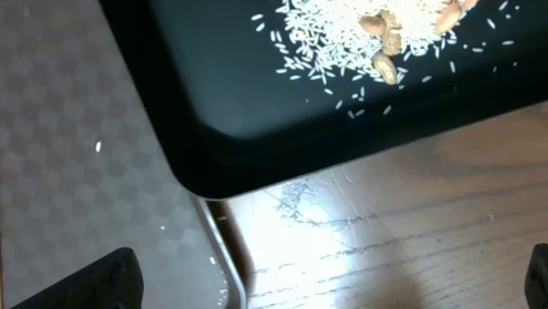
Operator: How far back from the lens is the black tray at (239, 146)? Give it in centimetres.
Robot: 27.0 centimetres
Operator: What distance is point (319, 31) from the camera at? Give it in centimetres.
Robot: 24.0 centimetres
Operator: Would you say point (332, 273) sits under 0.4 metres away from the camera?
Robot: yep
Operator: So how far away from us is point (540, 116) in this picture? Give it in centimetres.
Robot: 24.2 centimetres
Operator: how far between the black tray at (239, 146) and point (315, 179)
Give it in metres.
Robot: 0.053 metres
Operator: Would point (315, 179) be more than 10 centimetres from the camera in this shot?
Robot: yep
